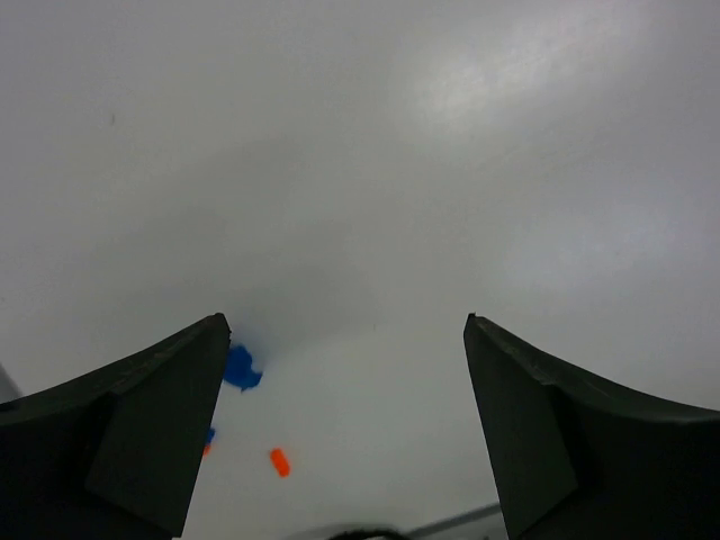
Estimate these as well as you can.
### Give the 3D distance separating the spot at pixel (624, 461) and the spot at pixel (653, 75). Answer in a sentence.
Measured in 3D, the distance from the spot at pixel (624, 461) to the spot at pixel (653, 75) is 33.0 centimetres.

### Depth order question: does the spot at pixel (655, 30) come after the spot at pixel (483, 369) going away from the camera? Return a boolean.
True

### In this picture, how far from the camera is the spot at pixel (624, 461)? Answer in a sentence.
Along the camera's viewing axis, the spot at pixel (624, 461) is 5.8 centimetres out.

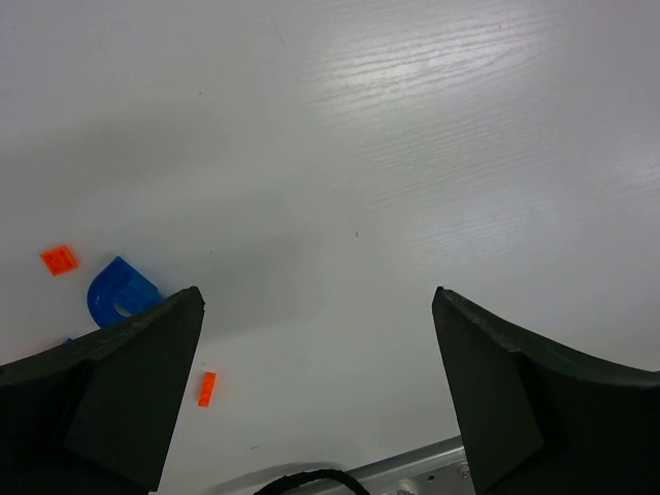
### Give the 3D distance separating the spot at pixel (321, 463) and the spot at pixel (368, 455). Answer in a sentence.
Measured in 3D, the distance from the spot at pixel (321, 463) to the spot at pixel (368, 455) is 4.1 centimetres.

### Depth order question: does the spot at pixel (321, 463) come after the spot at pixel (177, 81) going away from the camera? Return a boolean.
True

### In this picture, how far from the camera is the spot at pixel (333, 95)? Answer in a sentence.
Along the camera's viewing axis, the spot at pixel (333, 95) is 25.0 centimetres out.

